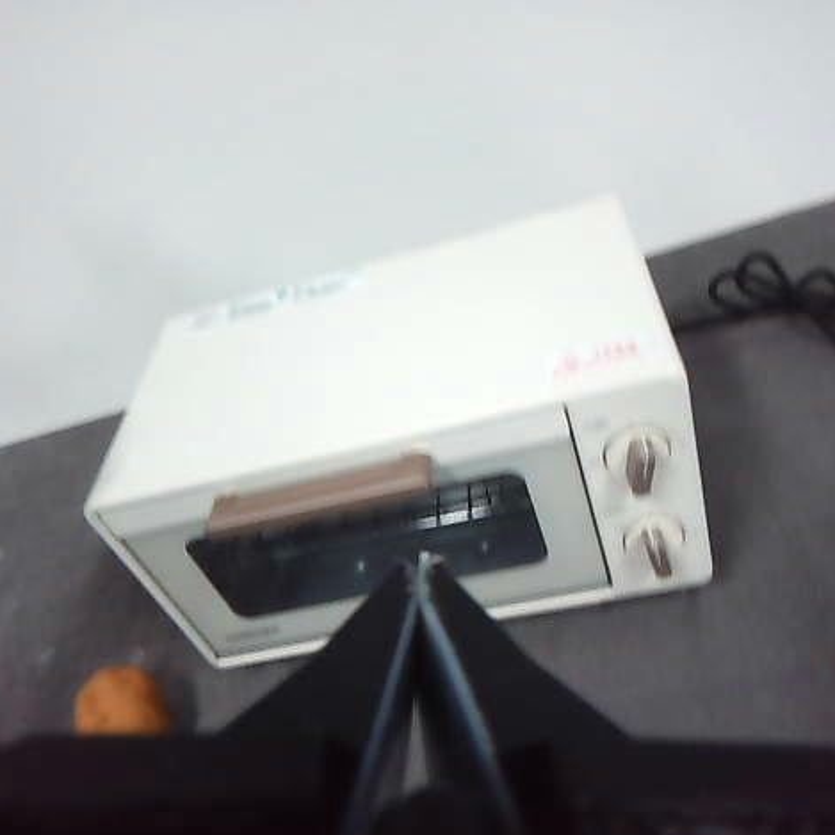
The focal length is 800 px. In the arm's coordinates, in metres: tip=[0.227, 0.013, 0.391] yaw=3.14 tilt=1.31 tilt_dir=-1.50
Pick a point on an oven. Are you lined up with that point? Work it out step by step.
Oven: pixel (394, 444)
Where the gripper would land, going straight down: below the picture
Offset right in the picture: about -0.061 m
Offset up in the picture: about 0.258 m
Picture right, in the arm's axes = (cos(yaw), sin(yaw)) = (cos(3.14), sin(3.14)) = (-1.000, 0.002)
Picture up, in the arm's axes = (-sin(yaw), cos(yaw)) = (-0.002, -1.000)
Move = offset right * picture right + offset up * picture up = -0.061 * (-1.000, 0.002) + 0.258 * (-0.002, -1.000) = (0.060, -0.258) m
Goal = tip + move = (0.227, 0.013) + (0.060, -0.258) = (0.287, -0.245) m
Length of the move = sqrt(0.060^2 + (-0.258)^2) = 0.265 m
Lined up (within 0.02 m)? 0.265 >= 0.02, so no
